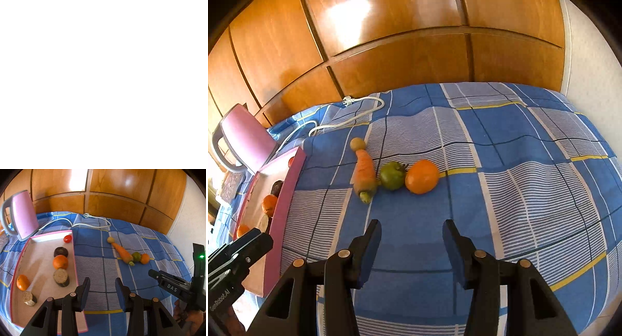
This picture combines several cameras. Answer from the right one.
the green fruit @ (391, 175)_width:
1 inch
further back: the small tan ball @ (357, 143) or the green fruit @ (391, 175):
The small tan ball
